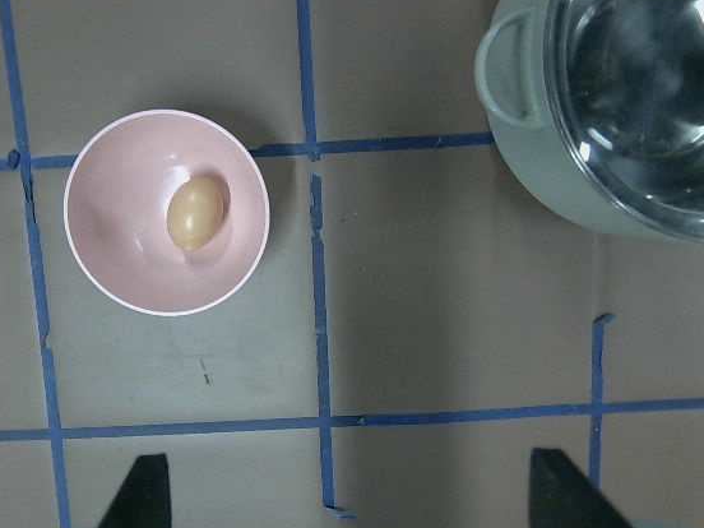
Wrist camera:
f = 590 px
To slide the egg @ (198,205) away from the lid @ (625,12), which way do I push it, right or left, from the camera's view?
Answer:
left
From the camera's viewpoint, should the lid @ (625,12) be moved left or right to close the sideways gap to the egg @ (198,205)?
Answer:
left
